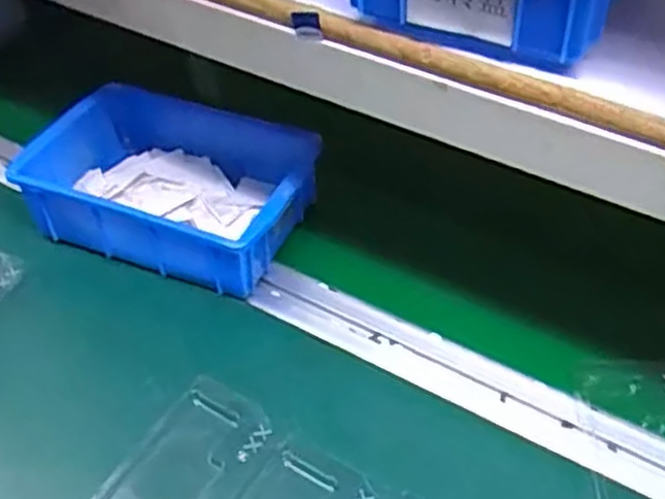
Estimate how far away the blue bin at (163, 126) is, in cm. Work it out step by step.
Edge pixels: (33, 140), (298, 223)
Real size ≈ 21.6 cm
Size in pixels = √((298 − 33)² + (223 − 140)²) = 278 px
Focal length ≈ 780 px
Depth = focal length × real size ÷ size in pixels = 780 × 21.6 ÷ 278 = 60.6 cm
